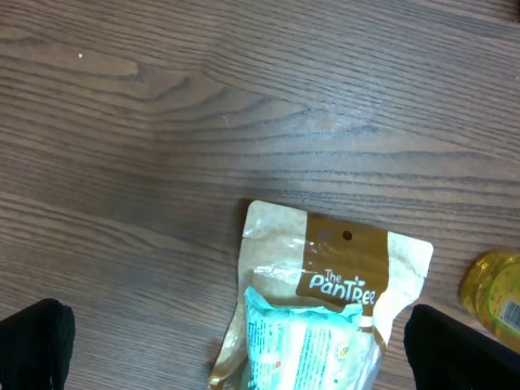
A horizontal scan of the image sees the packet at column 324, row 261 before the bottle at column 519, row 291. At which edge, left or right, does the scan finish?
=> right
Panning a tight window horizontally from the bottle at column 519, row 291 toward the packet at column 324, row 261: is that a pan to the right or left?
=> left
